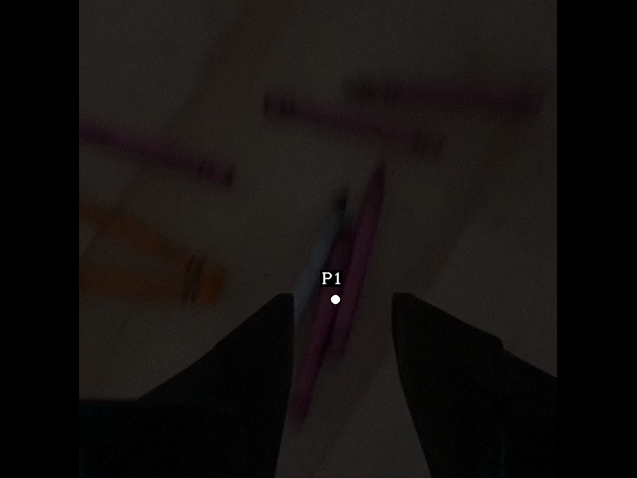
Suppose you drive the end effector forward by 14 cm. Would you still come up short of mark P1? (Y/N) N
